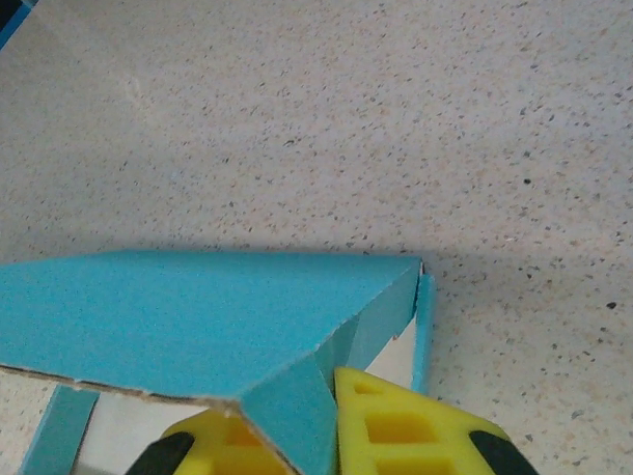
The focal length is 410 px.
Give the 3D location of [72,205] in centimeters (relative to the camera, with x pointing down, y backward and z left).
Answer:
(-2.8, -36.0, 21.6)

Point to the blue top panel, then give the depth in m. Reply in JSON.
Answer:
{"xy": [177, 318], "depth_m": 0.095}

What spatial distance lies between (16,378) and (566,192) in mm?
371

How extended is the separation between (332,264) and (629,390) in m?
0.13

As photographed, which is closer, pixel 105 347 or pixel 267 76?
pixel 105 347

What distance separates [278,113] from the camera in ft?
1.03

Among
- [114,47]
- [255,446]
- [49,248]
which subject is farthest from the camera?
[114,47]

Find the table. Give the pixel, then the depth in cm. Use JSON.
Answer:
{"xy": [405, 91], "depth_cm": 27.8}

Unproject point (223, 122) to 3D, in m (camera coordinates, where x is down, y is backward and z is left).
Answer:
(-0.094, -0.335, 0.076)

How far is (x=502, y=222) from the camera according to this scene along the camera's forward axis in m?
0.21

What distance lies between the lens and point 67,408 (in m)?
0.23

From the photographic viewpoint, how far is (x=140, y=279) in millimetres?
156

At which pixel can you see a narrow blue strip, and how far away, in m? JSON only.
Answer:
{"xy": [420, 330], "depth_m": 0.193}

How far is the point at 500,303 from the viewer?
19.2 centimetres

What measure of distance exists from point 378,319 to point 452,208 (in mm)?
122

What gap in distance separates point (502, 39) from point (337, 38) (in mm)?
128

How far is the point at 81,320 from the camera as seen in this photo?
95 mm

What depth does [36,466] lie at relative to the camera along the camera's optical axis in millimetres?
222

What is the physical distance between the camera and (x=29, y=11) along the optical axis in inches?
27.53
